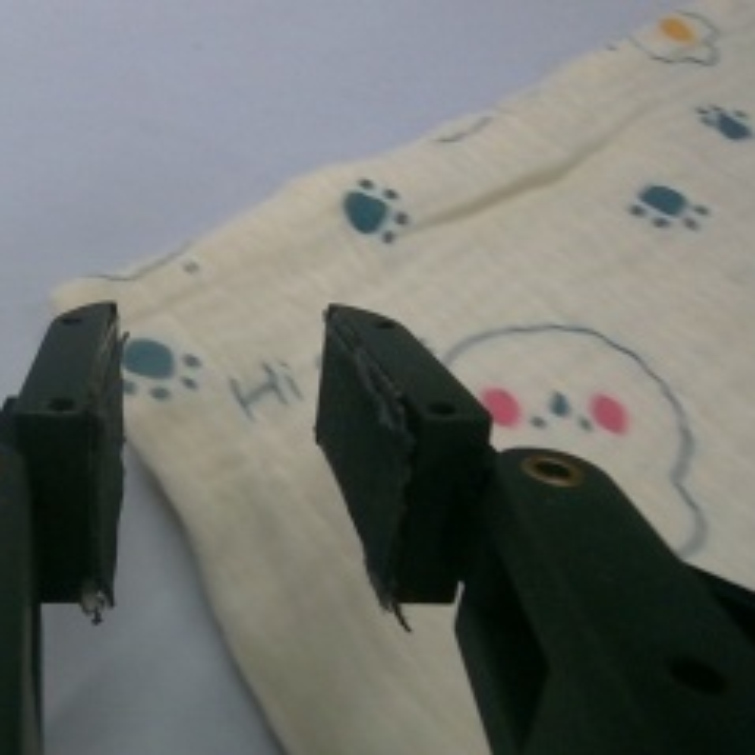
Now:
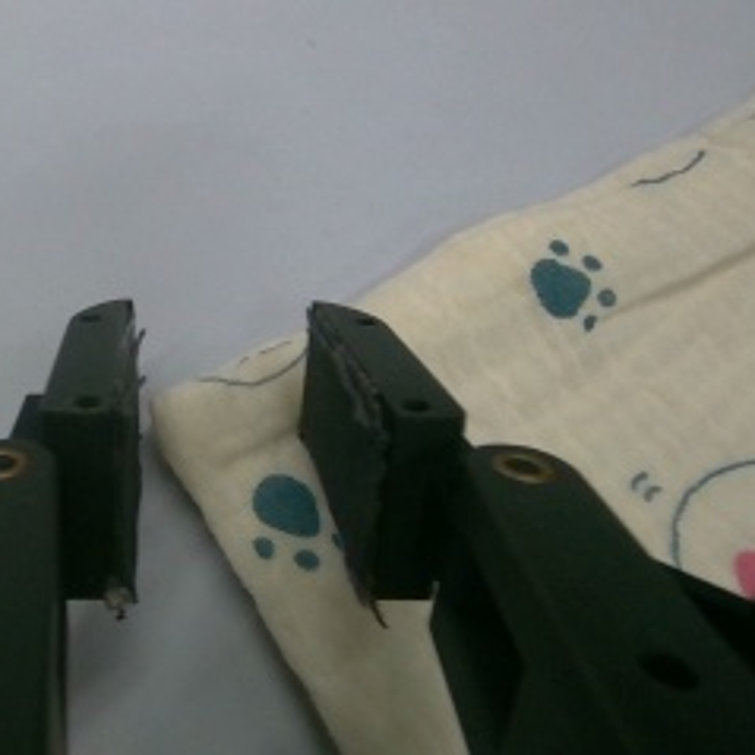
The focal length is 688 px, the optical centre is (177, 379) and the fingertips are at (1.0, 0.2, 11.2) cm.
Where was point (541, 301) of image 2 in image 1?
[350, 221]
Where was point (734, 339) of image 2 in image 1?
[501, 249]
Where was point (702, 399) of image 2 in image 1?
[474, 292]
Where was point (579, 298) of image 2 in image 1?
[379, 219]
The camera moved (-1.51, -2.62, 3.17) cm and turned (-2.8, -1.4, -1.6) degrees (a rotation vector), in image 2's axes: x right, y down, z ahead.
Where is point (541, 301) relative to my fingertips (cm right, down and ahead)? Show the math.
In image 1: (350, 221)
Lens distortion: small
Without the rotation = (350, 221) rotated by (2.8, 1.4, 1.6) degrees = (375, 189)
Disparity in x = 375 - 541 = -166 px
Pixels from centre = 375 - 177 = 198 px
Depth = (focal length * move right - pixels from centre * move ahead) / disparity = (688 * (-1.51) - 198 * 3.17) / (-166) = (-1038.88 - 627.66) / (-166) = -1666.54 / (-166) = 10.0 cm
Right of the camera = (x - centre x) * depth / focal length = (541 - 177) * 10.0 / 688 = 5.3 cm
Down from the camera = (y - centre y) * depth / focal length = (301 - 379) * 10.0 / 688 = -1.1 cm
From the fingertips = (right, down, depth) - fingertips = (5.3, -1.1, 10.0) - (1.0, 0.2, 11.2) = (4.3, -1.3, -1.2) cm
Between the fingers? maybe
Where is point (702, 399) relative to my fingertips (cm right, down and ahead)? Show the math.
In image 1: (474, 292)
Lens distortion: small
Without the rotation = (474, 292) rotated by (2.8, 1.4, 1.6) degrees = (499, 265)
Disparity in x = 499 - 702 = -203 px
Pixels from centre = 499 - 177 = 322 px
Depth = (focal length * move right - pixels from centre * move ahead) / disparity = (688 * (-1.51) - 322 * 3.17) / (-203) = (-1038.88 - 1020.74) / (-203) = -2059.62 / (-203) = 10.1 cm
Right of the camera = (x - centre x) * depth / focal length = (702 - 177) * 10.1 / 688 = 7.7 cm
Down from the camera = (y - centre y) * depth / focal length = (399 - 379) * 10.1 / 688 = 0.3 cm
From the fingertips = (right, down, depth) - fingertips = (7.7, 0.3, 10.1) - (1.0, 0.2, 11.2) = (6.7, 0.1, -1.1) cm
Between the fingers? no
